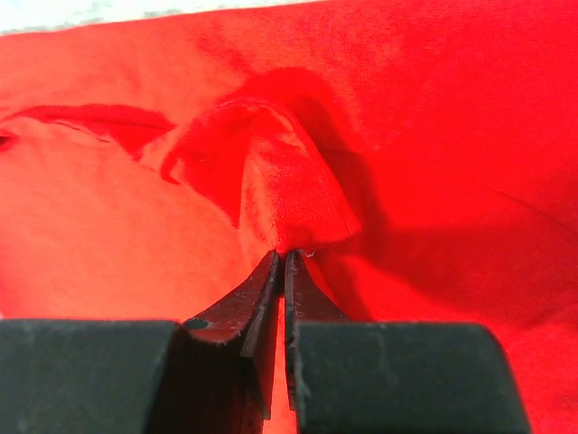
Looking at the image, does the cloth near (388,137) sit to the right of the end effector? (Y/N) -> Y
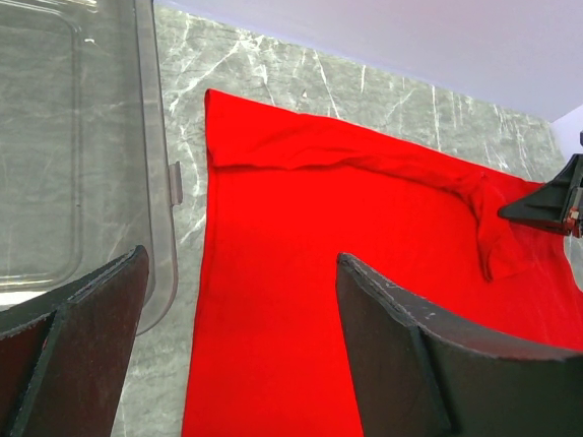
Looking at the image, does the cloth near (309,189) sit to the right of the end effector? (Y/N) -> Y
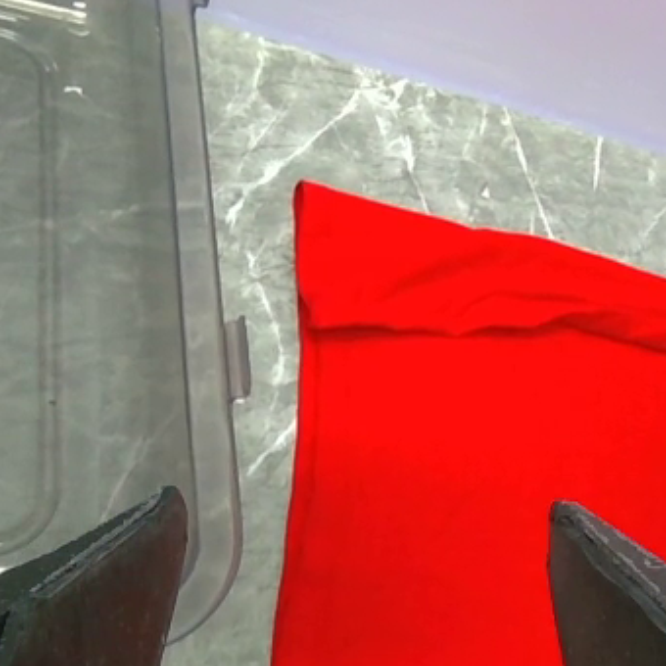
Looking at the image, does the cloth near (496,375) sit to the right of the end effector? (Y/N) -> Y
